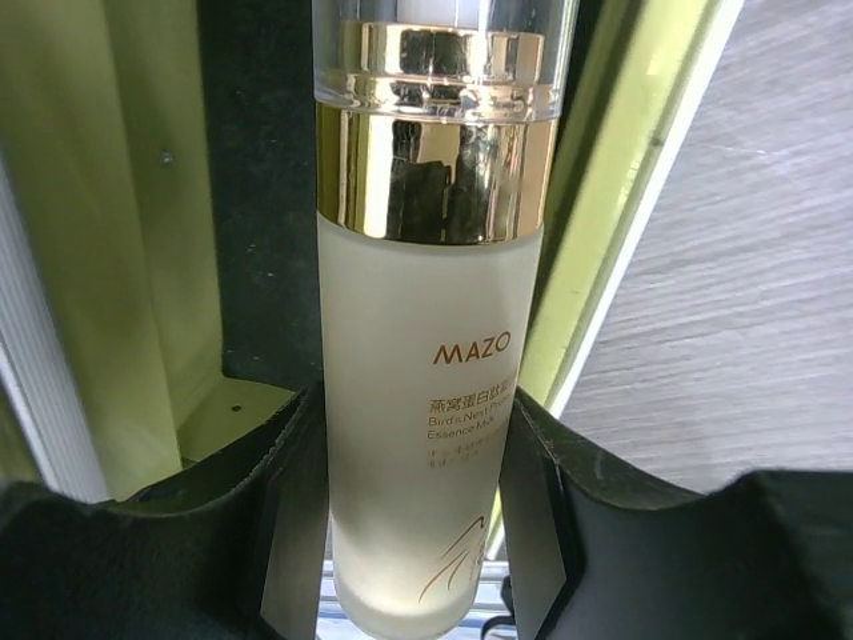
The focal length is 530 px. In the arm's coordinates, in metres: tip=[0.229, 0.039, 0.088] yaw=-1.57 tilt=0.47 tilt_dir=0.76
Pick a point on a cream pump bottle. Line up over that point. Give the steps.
Cream pump bottle: at (440, 92)
Spot straight below the gripper: (416, 387)
Gap right in the picture ~ 0.016 m
Gap up in the picture ~ 0.082 m
Picture right, in the arm's axes = (cos(yaw), sin(yaw)) = (cos(-1.57), sin(-1.57)) = (0.001, -1.000)
Picture up, in the arm's axes = (-sin(yaw), cos(yaw)) = (1.000, 0.001)
Move = gap right * picture right + gap up * picture up = 0.016 * (0.001, -1.000) + 0.082 * (1.000, 0.001) = (0.082, -0.016) m
New position = tip + move = (0.229, 0.039) + (0.082, -0.016) = (0.311, 0.023) m
Distance to move = sqrt(0.082**2 + (-0.016)**2) = 0.084 m
Lined up to begin with (within 0.02 m)? 0.084 >= 0.02, so no
